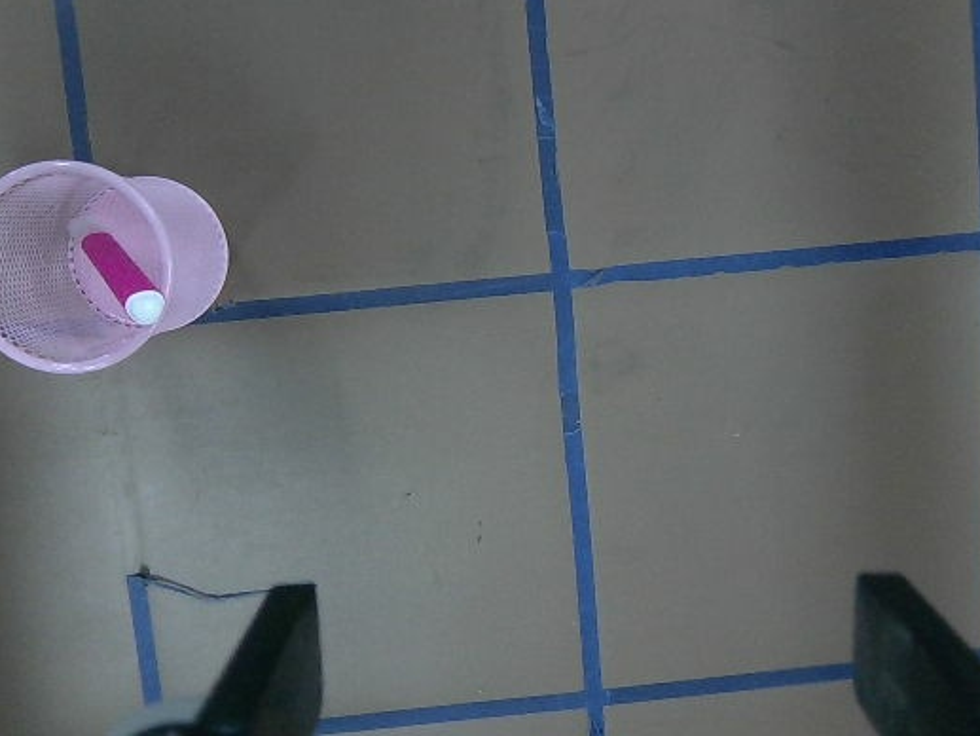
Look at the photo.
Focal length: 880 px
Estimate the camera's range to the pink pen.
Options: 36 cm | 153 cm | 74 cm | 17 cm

36 cm

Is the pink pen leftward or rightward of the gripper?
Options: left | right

left

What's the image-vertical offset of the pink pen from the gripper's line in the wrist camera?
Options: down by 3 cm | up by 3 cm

up by 3 cm

